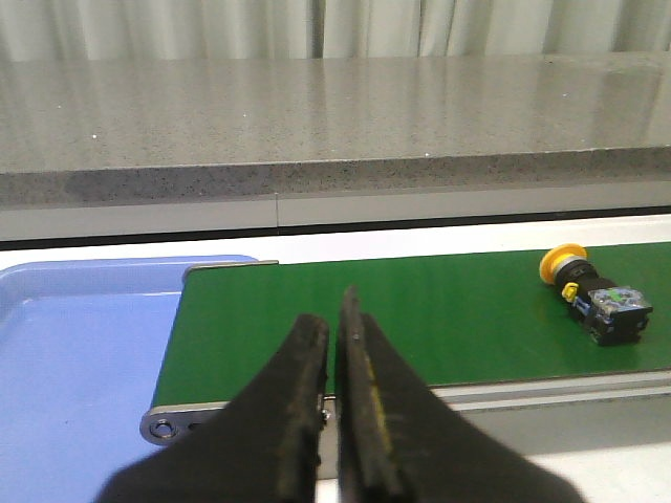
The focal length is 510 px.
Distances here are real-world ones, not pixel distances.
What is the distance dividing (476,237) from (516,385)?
314 millimetres

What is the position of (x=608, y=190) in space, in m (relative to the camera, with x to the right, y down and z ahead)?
(0.338, -0.047, 0.644)

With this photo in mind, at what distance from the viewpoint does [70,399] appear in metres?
0.39

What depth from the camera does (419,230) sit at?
63.6 cm

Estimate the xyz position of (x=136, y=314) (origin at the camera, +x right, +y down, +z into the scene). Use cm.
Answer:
(-18.6, 8.1, 48.2)

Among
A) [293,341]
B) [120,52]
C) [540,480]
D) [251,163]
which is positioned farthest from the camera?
[120,52]

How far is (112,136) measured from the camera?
0.66 m

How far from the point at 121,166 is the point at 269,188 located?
0.535ft

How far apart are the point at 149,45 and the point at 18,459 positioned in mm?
955

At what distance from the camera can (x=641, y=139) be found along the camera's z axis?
636 mm

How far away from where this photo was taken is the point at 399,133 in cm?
67.6

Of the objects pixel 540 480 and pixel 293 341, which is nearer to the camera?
pixel 540 480

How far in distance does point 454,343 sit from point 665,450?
168 mm

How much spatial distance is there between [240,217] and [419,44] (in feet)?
2.36

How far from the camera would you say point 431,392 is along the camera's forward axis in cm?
8.2

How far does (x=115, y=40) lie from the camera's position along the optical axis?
1.09 metres

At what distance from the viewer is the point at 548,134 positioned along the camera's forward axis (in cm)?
66.4

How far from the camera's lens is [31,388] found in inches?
15.84

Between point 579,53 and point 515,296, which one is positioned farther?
point 579,53

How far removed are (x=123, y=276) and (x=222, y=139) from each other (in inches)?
8.89

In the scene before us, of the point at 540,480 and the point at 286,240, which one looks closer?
the point at 540,480

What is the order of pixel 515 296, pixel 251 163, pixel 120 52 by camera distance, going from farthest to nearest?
pixel 120 52 > pixel 251 163 > pixel 515 296

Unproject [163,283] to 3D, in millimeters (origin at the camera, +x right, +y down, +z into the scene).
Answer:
(-171, 54, 508)
